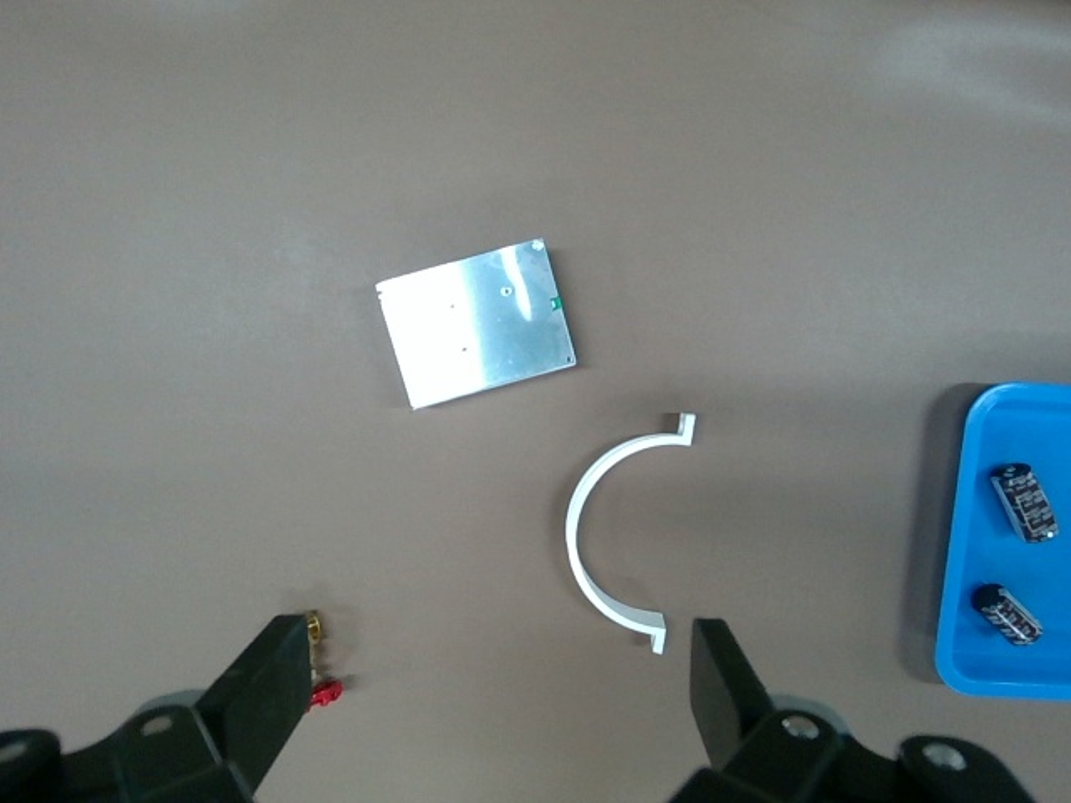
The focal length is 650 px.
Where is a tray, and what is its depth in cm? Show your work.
Pixel: (1016, 422)
Endpoints: (1003, 385), (1003, 695)
Size in the image = 695 - 385 = 310 px
True size ≈ 26.1 cm
Depth = focal length · true size / size in the image = 650 · 26.1 / 310 = 54.7 cm
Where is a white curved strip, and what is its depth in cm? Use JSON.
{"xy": [641, 619], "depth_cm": 53.7}
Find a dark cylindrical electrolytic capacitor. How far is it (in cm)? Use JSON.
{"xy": [991, 598], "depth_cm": 53.7}
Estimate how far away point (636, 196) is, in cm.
52.1
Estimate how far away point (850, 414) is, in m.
0.543
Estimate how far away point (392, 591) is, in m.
0.547
